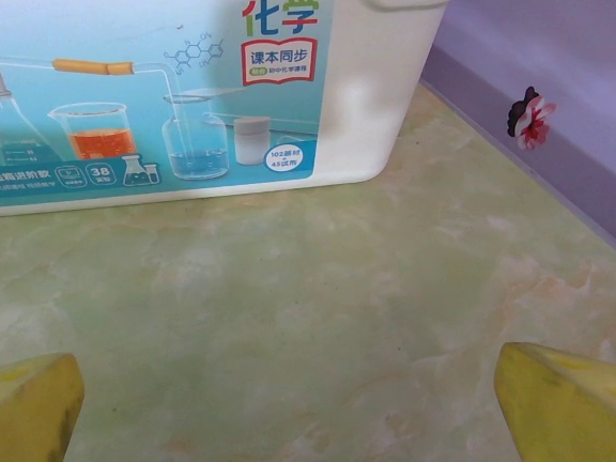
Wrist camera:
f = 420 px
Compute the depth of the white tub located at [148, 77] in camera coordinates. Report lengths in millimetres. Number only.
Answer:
160
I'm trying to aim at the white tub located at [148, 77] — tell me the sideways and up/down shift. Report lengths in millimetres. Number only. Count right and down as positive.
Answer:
[-53, -50]
